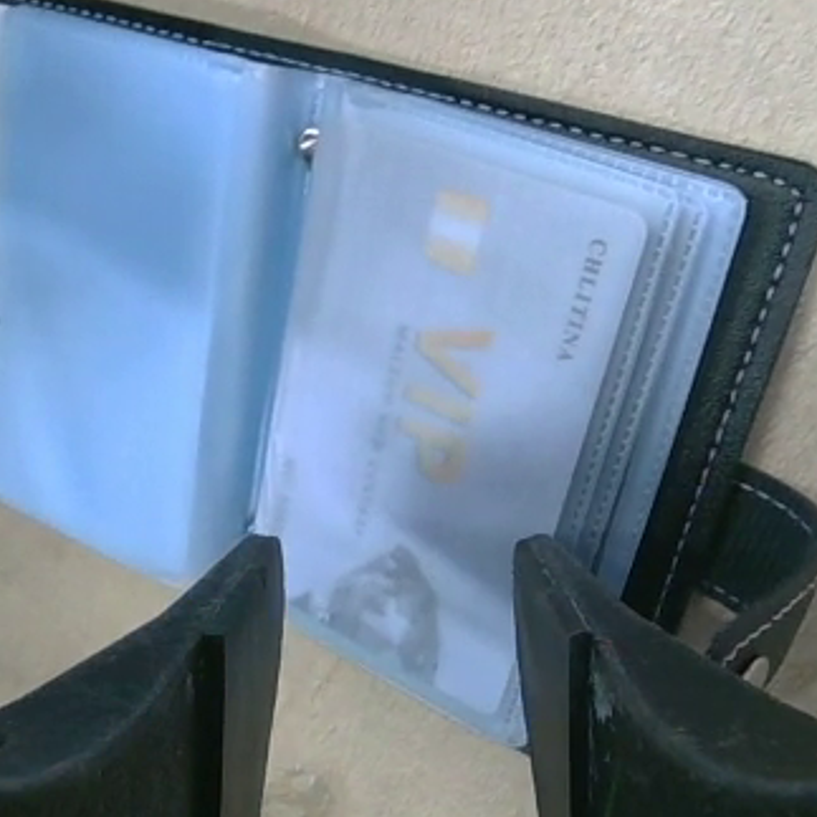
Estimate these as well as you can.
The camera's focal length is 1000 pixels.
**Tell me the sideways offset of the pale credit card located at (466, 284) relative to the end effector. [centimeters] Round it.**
Right by 1 cm.

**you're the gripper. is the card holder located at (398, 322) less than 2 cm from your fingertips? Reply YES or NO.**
NO.

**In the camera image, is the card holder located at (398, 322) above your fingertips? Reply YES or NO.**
YES.

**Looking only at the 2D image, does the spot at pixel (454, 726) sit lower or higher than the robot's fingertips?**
Lower.

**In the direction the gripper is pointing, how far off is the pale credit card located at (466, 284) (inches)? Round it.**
1 in.

